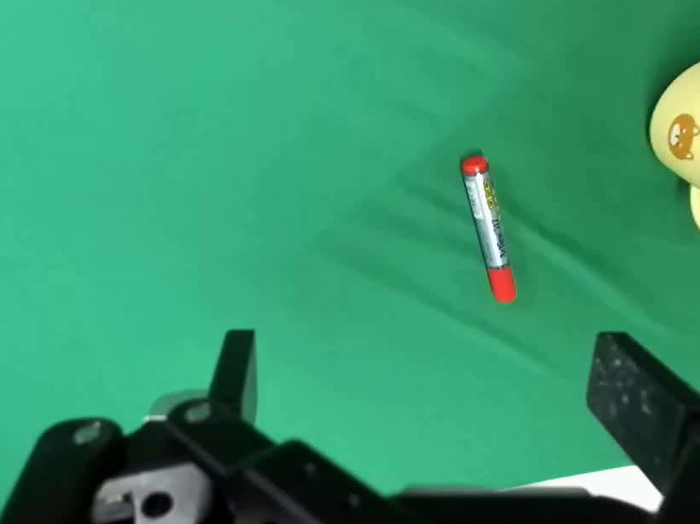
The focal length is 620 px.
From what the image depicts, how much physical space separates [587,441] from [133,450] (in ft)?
2.039

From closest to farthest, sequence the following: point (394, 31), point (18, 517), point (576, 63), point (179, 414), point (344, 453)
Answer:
point (18, 517), point (179, 414), point (394, 31), point (576, 63), point (344, 453)

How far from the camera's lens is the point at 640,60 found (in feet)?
1.481

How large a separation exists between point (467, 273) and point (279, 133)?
0.639ft

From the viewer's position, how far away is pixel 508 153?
0.470 meters

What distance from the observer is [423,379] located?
57.0 centimetres

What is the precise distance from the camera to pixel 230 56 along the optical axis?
1.339ft

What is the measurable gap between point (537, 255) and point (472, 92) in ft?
0.499

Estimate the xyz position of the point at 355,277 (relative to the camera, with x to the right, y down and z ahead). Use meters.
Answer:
(0.004, 0.013, 0.504)

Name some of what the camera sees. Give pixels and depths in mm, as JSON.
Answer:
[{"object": "red marker", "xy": [489, 226], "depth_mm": 483}]

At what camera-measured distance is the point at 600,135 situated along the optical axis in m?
0.475

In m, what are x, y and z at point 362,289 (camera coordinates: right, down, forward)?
(0.010, 0.022, 0.511)

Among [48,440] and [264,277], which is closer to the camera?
[48,440]

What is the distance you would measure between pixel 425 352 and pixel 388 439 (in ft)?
0.352

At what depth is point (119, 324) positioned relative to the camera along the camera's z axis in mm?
496

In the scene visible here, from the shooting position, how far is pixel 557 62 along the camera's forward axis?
17.44 inches

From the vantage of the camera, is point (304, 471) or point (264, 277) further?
point (264, 277)

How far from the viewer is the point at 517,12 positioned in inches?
16.62
